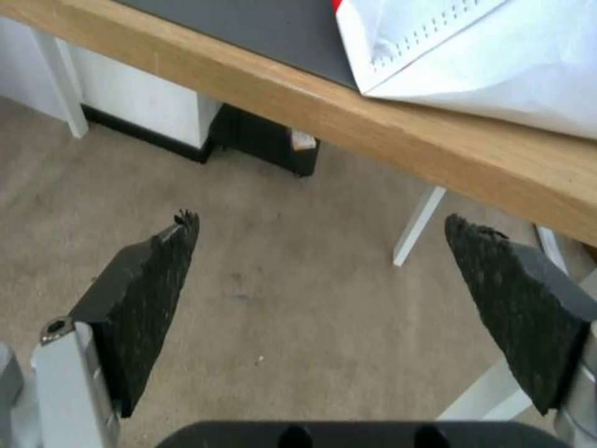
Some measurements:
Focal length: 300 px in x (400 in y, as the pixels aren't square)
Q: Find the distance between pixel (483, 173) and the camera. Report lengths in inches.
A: about 7.2 inches
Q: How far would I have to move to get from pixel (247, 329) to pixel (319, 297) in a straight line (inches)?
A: about 10.2 inches
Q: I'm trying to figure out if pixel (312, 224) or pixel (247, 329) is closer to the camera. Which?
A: pixel (247, 329)
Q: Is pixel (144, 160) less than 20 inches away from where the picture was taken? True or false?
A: false
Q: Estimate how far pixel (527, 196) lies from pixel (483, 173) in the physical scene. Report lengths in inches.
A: about 1.1 inches
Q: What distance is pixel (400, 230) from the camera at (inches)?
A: about 49.1 inches
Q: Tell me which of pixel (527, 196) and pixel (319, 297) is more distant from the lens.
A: pixel (319, 297)
